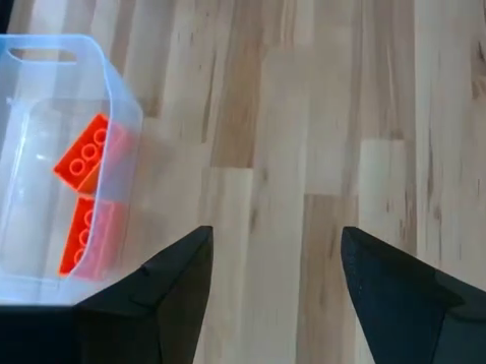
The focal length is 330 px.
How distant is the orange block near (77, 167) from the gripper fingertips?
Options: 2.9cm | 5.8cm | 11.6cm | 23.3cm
23.3cm
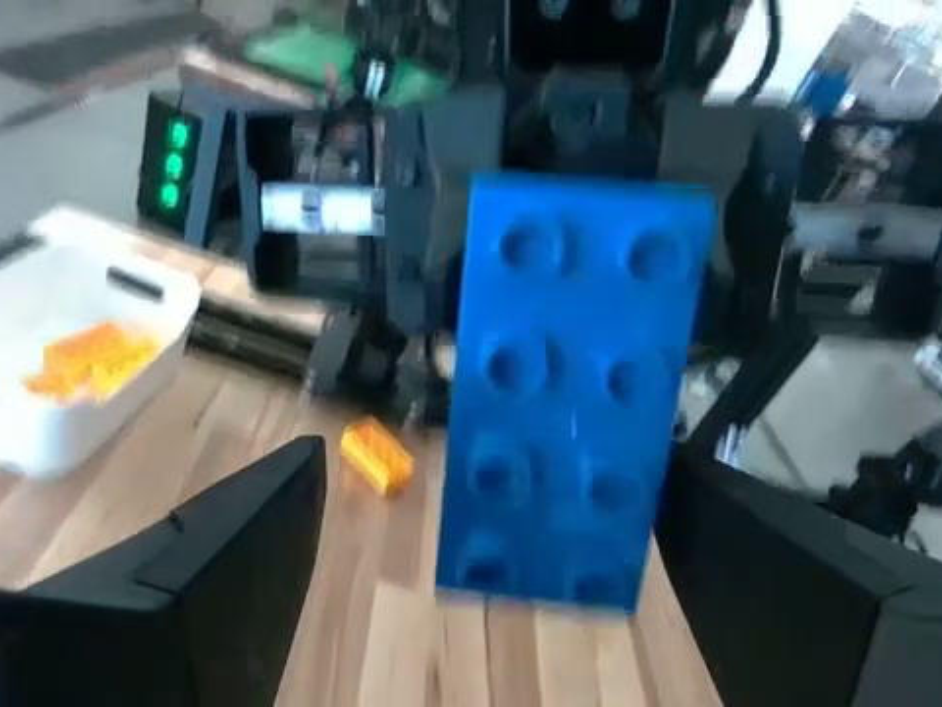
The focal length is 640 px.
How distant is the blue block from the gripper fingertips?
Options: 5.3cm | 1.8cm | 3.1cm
3.1cm
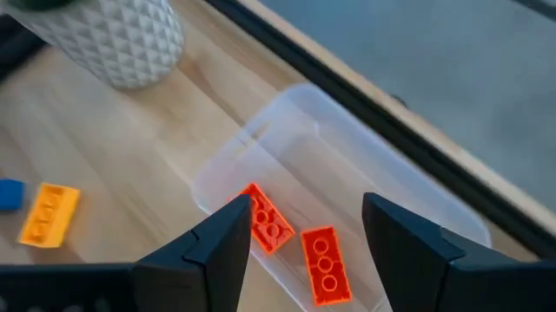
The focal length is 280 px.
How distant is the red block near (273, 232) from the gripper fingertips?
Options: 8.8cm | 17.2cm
17.2cm
